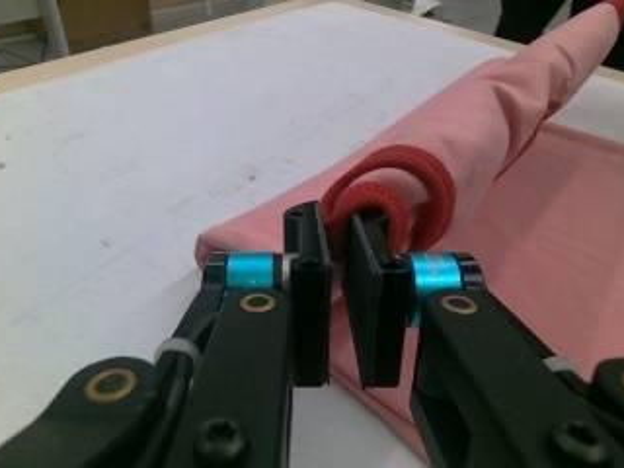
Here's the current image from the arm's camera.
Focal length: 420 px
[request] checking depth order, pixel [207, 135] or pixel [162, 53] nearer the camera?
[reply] Pretty sure it's pixel [207, 135].
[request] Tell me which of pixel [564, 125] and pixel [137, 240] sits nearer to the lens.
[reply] Going with pixel [137, 240].
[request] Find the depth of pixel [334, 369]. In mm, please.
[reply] The depth is 171 mm.
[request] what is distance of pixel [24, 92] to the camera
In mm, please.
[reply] Pixel [24, 92] sits about 313 mm away.
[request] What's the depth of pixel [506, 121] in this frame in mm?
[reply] 197 mm.
